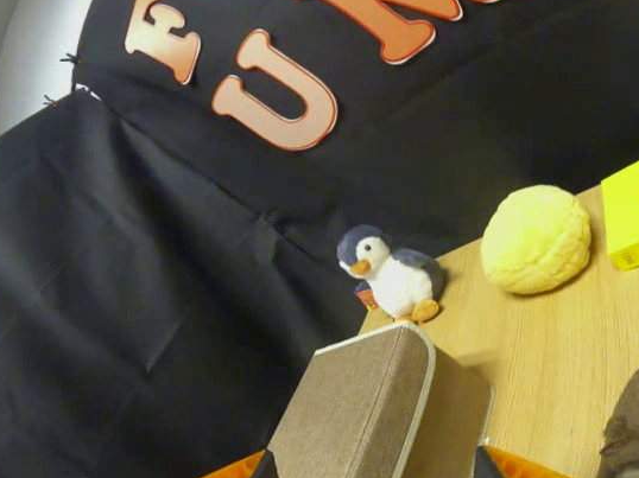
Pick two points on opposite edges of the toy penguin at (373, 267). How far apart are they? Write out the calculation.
True size ≈ 20.7 cm
Opposite edges: (336, 248), (439, 302)
Size in pixels = sqrt((439 - 336)^2 + (302 - 248)^2) = 116 px
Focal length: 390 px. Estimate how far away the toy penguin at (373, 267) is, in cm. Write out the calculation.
Distance = focal length * true size / size in pixels = 390 * 20.7 / 116 = 69.6 cm
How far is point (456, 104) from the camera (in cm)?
59.2
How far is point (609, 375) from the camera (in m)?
0.35
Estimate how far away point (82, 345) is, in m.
0.76
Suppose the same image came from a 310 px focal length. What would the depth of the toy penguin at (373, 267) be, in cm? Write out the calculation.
Distance = focal length * true size / size in pixels = 310 * 20.7 / 116 = 55.3 cm
